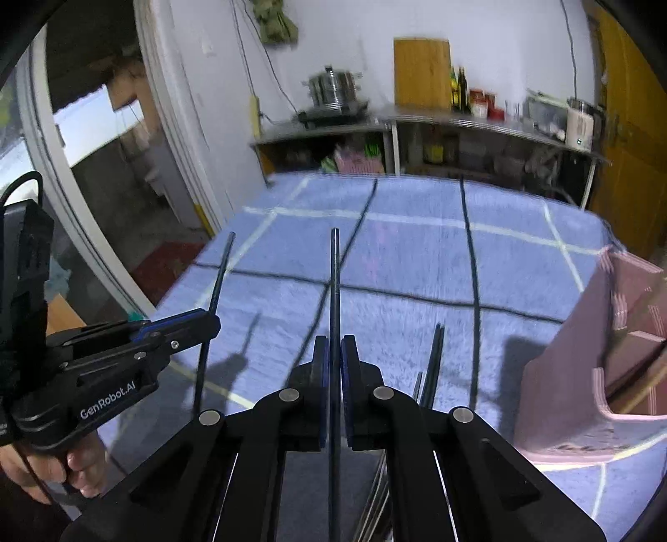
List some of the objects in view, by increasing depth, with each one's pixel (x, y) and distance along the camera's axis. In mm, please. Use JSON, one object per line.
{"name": "red-lidded jar", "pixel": [478, 106], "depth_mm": 926}
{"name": "dark glass bottle", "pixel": [463, 96], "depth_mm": 962}
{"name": "stainless steel pot", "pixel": [330, 87], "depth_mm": 984}
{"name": "red floor mat", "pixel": [158, 272], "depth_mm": 1638}

